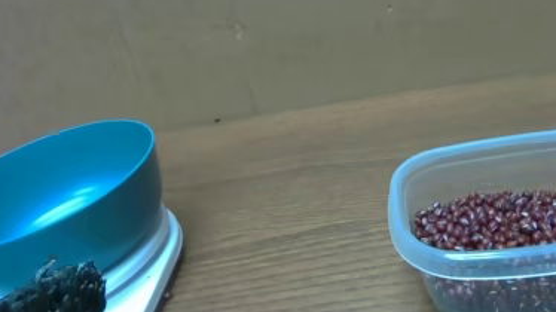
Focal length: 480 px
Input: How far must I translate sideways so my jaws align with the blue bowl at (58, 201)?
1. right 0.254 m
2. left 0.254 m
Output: 2. left 0.254 m
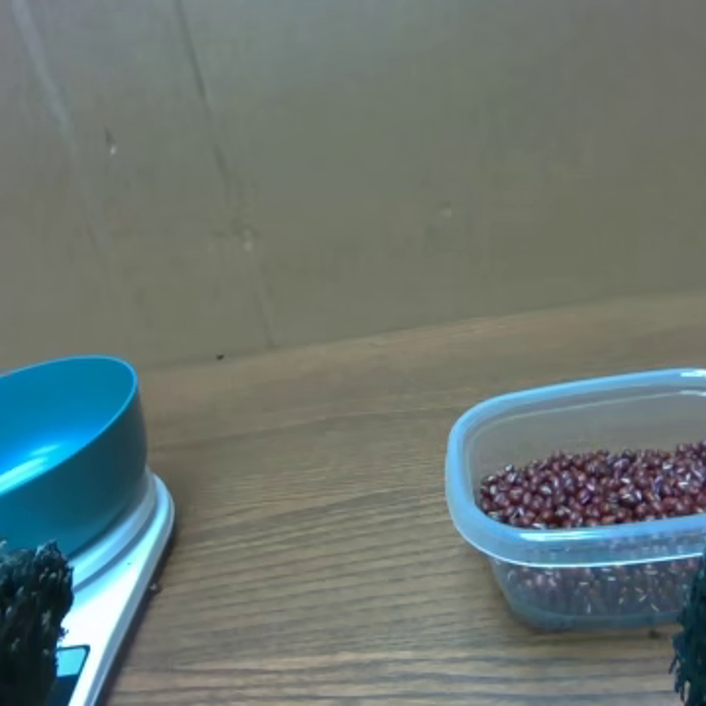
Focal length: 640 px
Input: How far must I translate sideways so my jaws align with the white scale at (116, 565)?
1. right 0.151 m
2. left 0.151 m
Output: 2. left 0.151 m
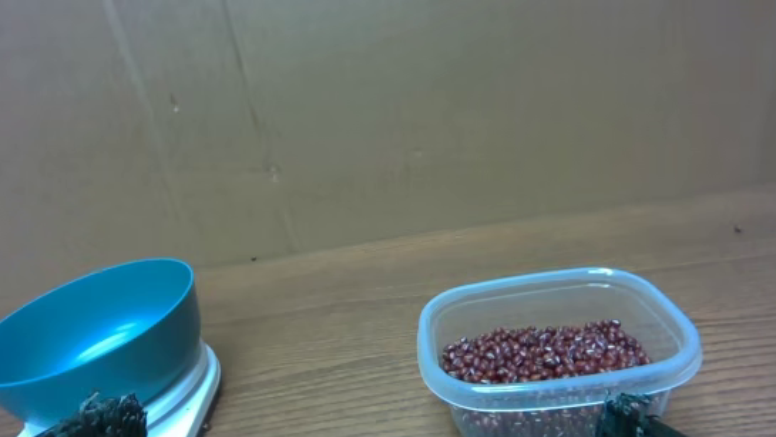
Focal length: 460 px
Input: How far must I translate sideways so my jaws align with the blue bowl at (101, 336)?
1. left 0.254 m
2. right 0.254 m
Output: 1. left 0.254 m
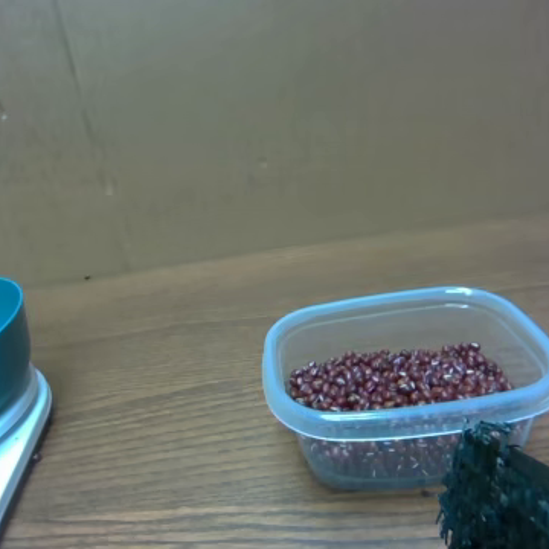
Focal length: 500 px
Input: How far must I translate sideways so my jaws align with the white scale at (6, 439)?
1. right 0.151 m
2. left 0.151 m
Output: 2. left 0.151 m
